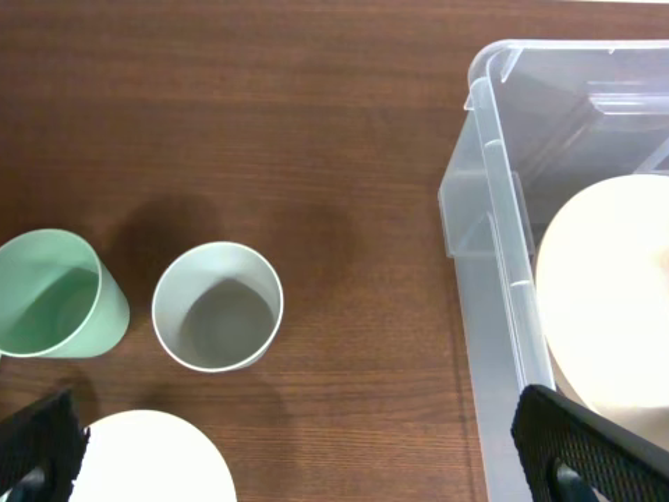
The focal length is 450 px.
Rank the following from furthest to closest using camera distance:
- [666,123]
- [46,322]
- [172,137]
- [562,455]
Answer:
[172,137], [666,123], [46,322], [562,455]

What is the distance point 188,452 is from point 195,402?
4.2 cm

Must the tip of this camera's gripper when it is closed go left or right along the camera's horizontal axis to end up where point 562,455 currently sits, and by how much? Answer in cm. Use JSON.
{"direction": "right", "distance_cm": 4.8}

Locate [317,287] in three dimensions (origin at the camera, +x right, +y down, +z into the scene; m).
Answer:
(-0.014, 0.029, 0.358)

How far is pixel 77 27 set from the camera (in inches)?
17.21

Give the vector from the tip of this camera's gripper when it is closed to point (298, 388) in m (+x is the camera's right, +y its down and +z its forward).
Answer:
(-0.019, 0.066, 0.234)

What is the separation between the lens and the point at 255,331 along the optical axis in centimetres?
33.9

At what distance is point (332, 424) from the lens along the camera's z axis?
1.056ft

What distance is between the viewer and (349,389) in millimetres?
331

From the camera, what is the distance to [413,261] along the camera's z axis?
37.2 centimetres

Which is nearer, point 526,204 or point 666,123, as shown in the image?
point 666,123

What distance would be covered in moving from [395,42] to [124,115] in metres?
0.272

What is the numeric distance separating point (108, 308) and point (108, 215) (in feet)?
0.389

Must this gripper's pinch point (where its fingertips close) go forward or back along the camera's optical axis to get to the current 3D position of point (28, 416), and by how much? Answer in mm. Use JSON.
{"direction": "back", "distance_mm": 20}

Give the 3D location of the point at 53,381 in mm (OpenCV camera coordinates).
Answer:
(-205, 95, 315)

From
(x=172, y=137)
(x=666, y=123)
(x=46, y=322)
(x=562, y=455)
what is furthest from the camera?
(x=172, y=137)

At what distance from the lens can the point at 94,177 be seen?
0.378 m

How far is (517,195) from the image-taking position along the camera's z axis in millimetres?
396

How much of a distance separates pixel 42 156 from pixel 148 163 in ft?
0.312

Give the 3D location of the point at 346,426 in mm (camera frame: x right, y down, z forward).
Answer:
(8, 124, 322)

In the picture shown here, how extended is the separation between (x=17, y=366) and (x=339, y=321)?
24.2 cm

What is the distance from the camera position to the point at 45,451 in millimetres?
78

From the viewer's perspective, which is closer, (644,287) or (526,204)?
(644,287)

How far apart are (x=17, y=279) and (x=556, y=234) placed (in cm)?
36.0

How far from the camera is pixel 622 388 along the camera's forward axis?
1.074 feet

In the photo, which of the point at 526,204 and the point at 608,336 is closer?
the point at 608,336

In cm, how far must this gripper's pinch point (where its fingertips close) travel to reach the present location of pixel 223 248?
19.2
